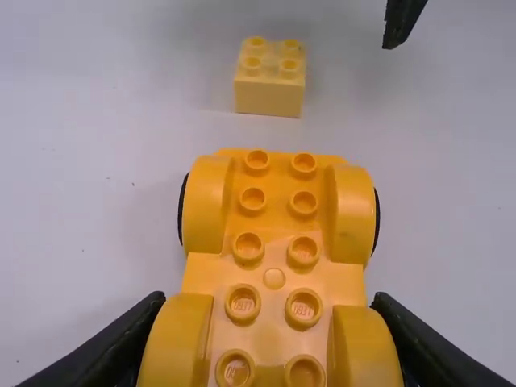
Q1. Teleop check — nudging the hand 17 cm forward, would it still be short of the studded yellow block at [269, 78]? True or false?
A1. False.

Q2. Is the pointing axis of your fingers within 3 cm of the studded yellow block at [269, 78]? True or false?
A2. False.

